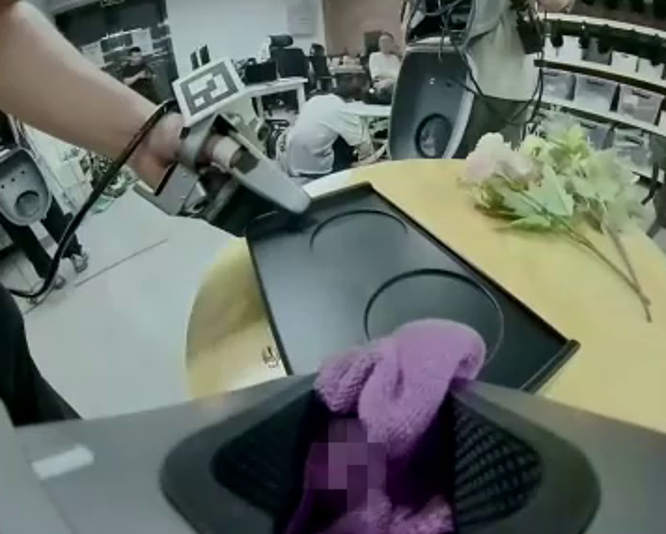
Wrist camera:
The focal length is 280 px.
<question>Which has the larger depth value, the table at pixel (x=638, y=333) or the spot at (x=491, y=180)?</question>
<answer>the spot at (x=491, y=180)</answer>
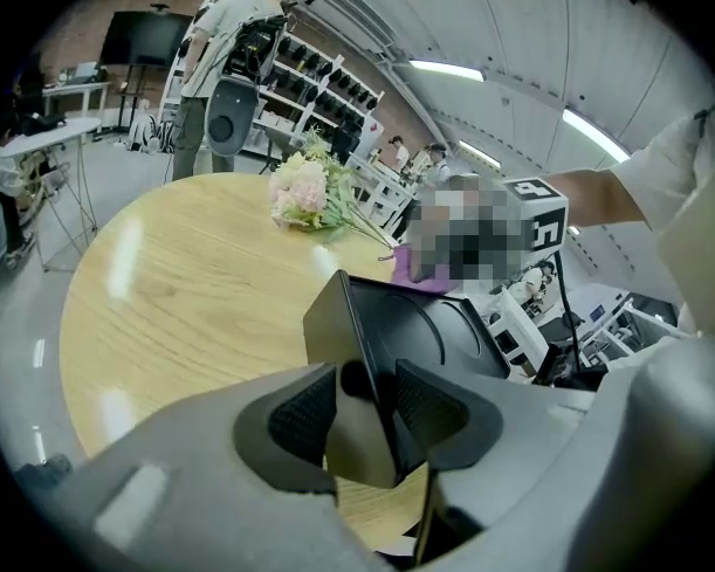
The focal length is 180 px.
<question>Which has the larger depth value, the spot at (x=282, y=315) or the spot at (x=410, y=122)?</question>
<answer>the spot at (x=410, y=122)</answer>
